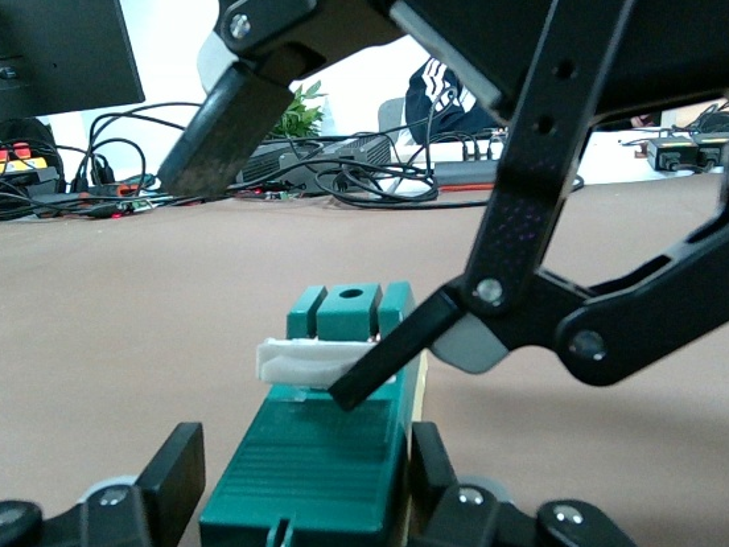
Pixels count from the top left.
So how far away from us is the surface at (190, 449) in this picture? I need it in cm. No need to be exact. Number only.
14
How far apart are the green hinge post @ (350, 311) and the white lever @ (304, 360) in real space, point to point? I need it in cm. No need to be exact. Number only.
3
Depth of the white lever @ (304, 360) from the viewer? I need it in cm. No need to be exact. Number only.
14
Quick one: depth of the green hinge post @ (350, 311)? I need it in cm. No need to be exact. Number only.
17
What is the true 3D distance from the surface at (653, 204) to the surface at (336, 167)? I need it in cm. No need to be exact. Number only.
37
Which one's nearer, the surface at (490, 494) or the surface at (336, 167)?
surface at (490, 494)
checking depth order, the surface at (538, 54) or the surface at (539, 404) nearer the camera?
surface at (538, 54)
What depth would a depth sensor at the camera report for the surface at (1, 295)? I need it in cm. No need to be exact. Number only.
39
